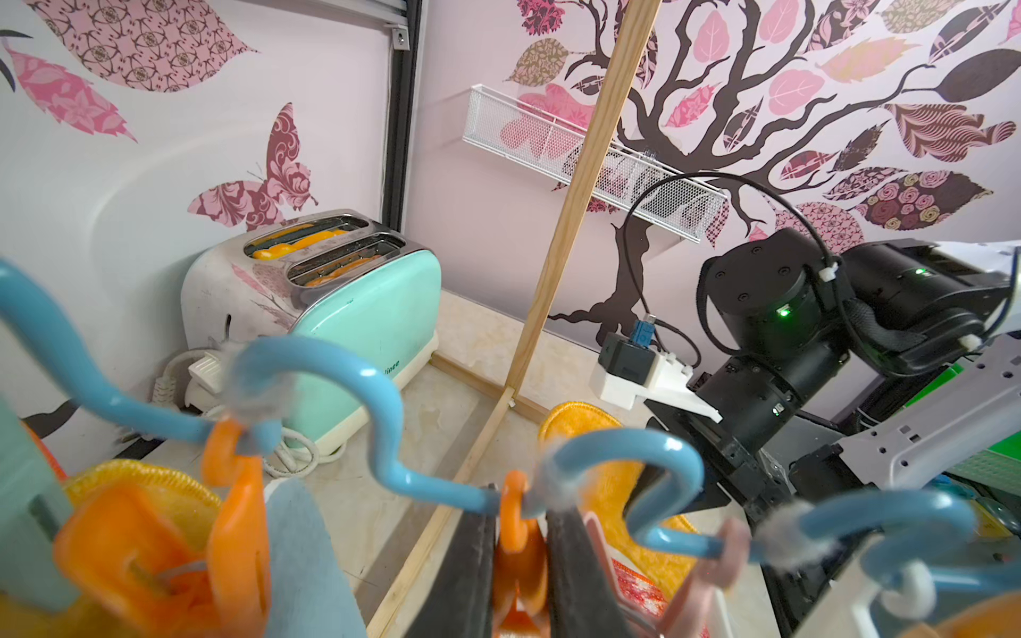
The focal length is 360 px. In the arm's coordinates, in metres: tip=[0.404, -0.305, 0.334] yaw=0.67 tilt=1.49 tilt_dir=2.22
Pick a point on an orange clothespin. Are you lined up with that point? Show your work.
Orange clothespin: pixel (516, 552)
Spot straight below the gripper: (515, 507)
Gap right in the image ≈ -0.003 m
Gap up in the image ≈ -0.017 m
Image right, in the arm's axes = (cos(yaw), sin(yaw)) = (cos(0.67), sin(0.67)) = (0.784, 0.621)
Image up, in the arm's axes = (-sin(yaw), cos(yaw)) = (-0.621, 0.784)
Move = gap right × image right + gap up × image up = -0.003 × (0.784, 0.621) + (-0.017) × (-0.621, 0.784) = (0.008, -0.015) m
Goal = tip + move = (0.404, -0.305) + (0.008, -0.015) = (0.412, -0.320) m
Length of the move = √(0.008² + (-0.015)²) = 0.017 m
Lined up (within 0.02 m)? 0.017 < 0.02, so yes
